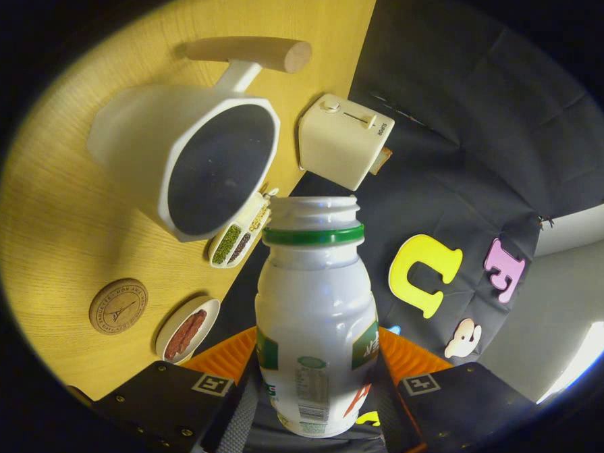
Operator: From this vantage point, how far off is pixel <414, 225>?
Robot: 81.9 cm
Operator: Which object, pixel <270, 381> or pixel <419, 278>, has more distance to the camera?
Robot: pixel <419, 278>
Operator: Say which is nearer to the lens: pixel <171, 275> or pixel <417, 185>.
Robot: pixel <171, 275>
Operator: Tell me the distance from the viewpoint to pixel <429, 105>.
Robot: 73.6 cm
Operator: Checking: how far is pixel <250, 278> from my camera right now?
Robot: 75.2 cm
